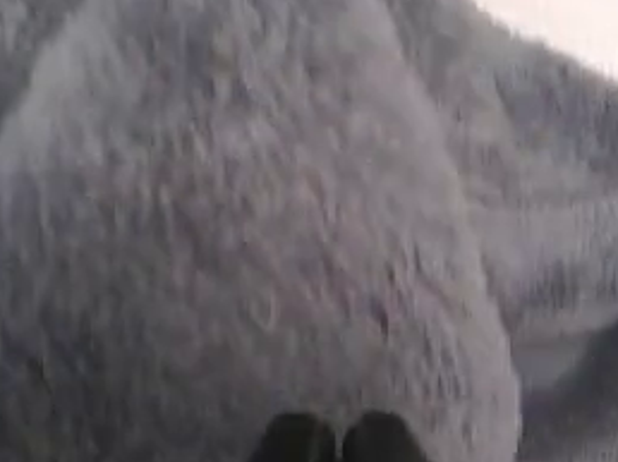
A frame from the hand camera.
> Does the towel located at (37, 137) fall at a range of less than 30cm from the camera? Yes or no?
yes
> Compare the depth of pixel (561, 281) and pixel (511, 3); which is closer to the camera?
pixel (561, 281)
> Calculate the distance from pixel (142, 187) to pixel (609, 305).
about 10.3cm
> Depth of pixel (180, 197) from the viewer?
about 13.4cm
